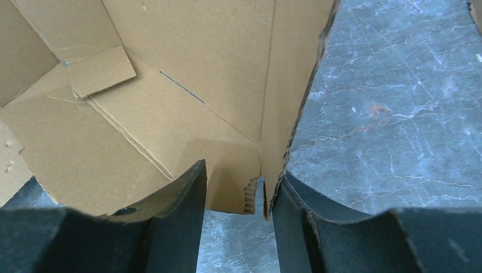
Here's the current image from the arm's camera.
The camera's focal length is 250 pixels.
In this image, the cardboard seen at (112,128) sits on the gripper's left.
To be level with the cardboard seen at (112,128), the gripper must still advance 0.050 m.
